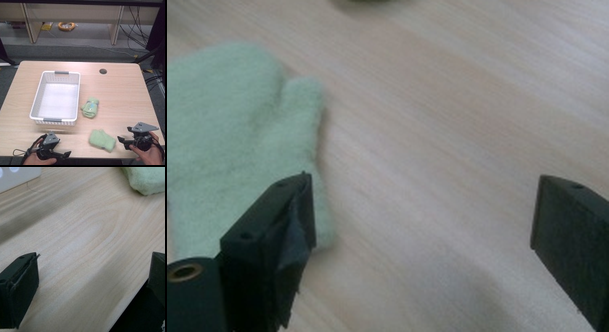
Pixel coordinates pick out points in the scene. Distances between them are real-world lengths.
A straight line from pixel 487,60 to pixel 344,141 would be 92 mm long.
Of pixel 543,31 and the table near 437,251, nearest the camera position is the table near 437,251.
Measured from the camera, pixel 487,60 is 193 mm away.
Pixel 543,276 sits 133 mm from the camera.
Measured in 3D, the distance from the table near 437,251 to pixel 543,276 is 41 mm.
